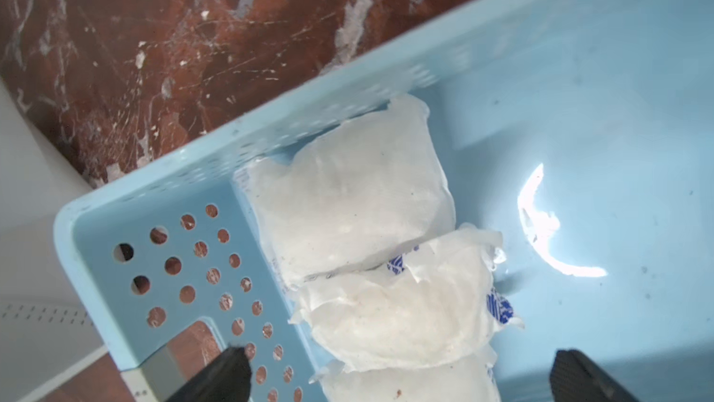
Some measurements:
Query: Robot self-check: advance 9.6 centimeters in gripper direction; still short of the white ice pack at pixel column 345, row 207? Answer yes or no.
Result: No
Query: Robot, how far forward along the tool axis is the blue tray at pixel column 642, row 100 from your fingertips? Give it in cm. Number only.
Result: 8.5
Query: Side offset from my fingertips to the blue tray? Give it in cm. Number only. Use signs: + is left.
Result: -11.0
Query: What horizontal-and-vertical displacement aligns the gripper with the white ice pack at pixel column 345, row 207? Give it in cm. Number only. Count left and up as positive.
Result: 2.5, 1.3
